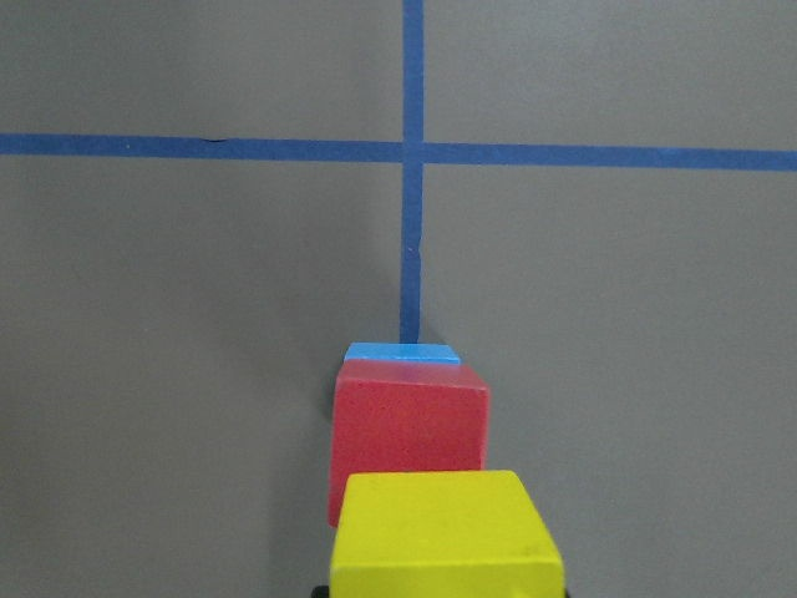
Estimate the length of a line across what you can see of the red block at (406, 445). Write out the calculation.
Physical size ≈ 5.1 cm
Edge pixels: (333, 441), (485, 450)
Size in pixels = sqrt((485 - 333)^2 + (450 - 441)^2) = 152 px
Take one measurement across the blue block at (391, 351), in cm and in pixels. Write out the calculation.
Physical size ≈ 4.7 cm
Edge pixels: (349, 350), (456, 354)
Size in pixels = sqrt((456 - 349)^2 + (354 - 350)^2) = 107 px
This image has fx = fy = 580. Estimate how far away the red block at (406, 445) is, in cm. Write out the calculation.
Distance from the camera = focal length * physical size / size in pixels = 580 * 5.1 / 152 = 19.5 cm
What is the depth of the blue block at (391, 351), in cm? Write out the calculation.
Distance from the camera = focal length * physical size / size in pixels = 580 * 4.7 / 107 = 25.5 cm
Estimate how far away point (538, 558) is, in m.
0.130
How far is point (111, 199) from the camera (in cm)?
27.7
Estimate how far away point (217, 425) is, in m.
0.283
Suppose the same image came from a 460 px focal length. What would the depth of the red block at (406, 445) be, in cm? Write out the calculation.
Distance from the camera = focal length * physical size / size in pixels = 460 * 5.1 / 152 = 15.4 cm
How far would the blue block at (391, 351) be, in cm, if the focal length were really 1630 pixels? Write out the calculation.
Distance from the camera = focal length * physical size / size in pixels = 1630 * 4.7 / 107 = 71.6 cm
